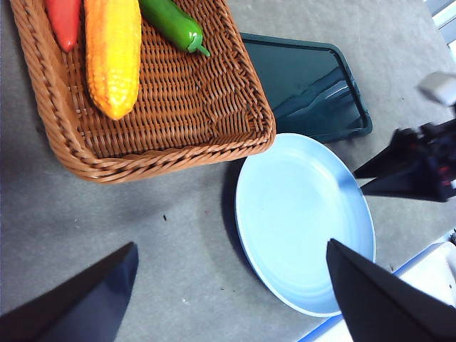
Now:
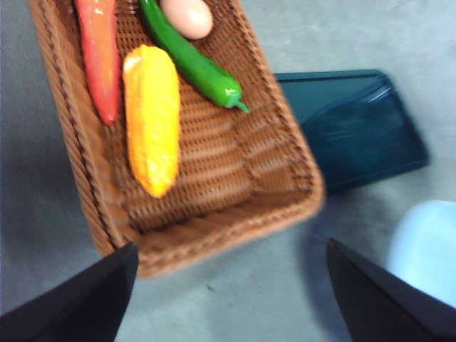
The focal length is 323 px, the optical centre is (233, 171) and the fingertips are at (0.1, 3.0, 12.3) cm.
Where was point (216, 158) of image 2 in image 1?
[177, 100]
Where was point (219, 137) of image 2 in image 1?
[180, 81]
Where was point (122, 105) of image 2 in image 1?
[81, 34]
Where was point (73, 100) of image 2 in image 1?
[33, 11]
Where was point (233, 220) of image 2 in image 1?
[193, 147]
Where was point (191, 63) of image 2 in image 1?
[154, 2]
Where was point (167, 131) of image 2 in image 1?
[128, 55]
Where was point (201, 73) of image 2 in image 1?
[164, 14]
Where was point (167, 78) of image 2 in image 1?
[130, 7]
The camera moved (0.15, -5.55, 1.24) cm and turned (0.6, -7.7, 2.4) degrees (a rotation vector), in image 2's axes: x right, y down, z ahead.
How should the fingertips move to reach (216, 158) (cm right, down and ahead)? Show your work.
In image 1: (177, 100)
Lens distortion: small
Without the rotation = (177, 100) rotated by (-0.6, 7.7, -2.4) degrees = (218, 106)
Disparity in y = 106 − 158 = -52 px
Pixels from centre = 106 − 171 = -65 px
Depth = (focal length × move down − pixels from centre × move ahead) / disparity = (323 × (-5.55) − (-65) × 1.24) / (-52) = (-1792.65 − (-80.6)) / (-52) = -1712.05 / (-52) = 32.9 cm
Right of the camera = (x − centre x) × depth / focal length = (216 − 233) × 32.9 / 323 = -1.7 cm
Down from the camera = (y − centre y) × depth / focal length = (158 − 171) × 32.9 / 323 = -1.3 cm
Offset = (right, down, depth) − fingertips = (-1.7, -1.3, 32.9) − (0.1, 3.0, 12.3) = (-1.8, -4.3, 20.6) cm
Between the fingers? no
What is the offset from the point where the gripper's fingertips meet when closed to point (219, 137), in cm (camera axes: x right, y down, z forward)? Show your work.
In image 1: (180, 81)
Lens distortion: small
Without the rotation = (180, 81) rotated by (-0.6, 7.7, -2.4) degrees = (220, 87)
Disparity in y = 87 − 137 = -50 px
Pixels from centre = 87 − 171 = -84 px
Depth = (focal length × move down − pixels from centre × move ahead) / disparity = (323 × (-5.55) − (-84) × 1.24) / (-50) = (-1792.65 − (-104.16)) / (-50) = -1688.49 / (-50) = 33.8 cm
Right of the camera = (x − centre x) × depth / focal length = (219 − 233) × 33.8 / 323 = -1.5 cm
Down from the camera = (y − centre y) × depth / focal length = (137 − 171) × 33.8 / 323 = -3.6 cm
Offset = (right, down, depth) − fingertips = (-1.5, -3.6, 33.8) − (0.1, 3.0, 12.3) = (-1.6, -6.6, 21.5) cm
Between the fingers? no
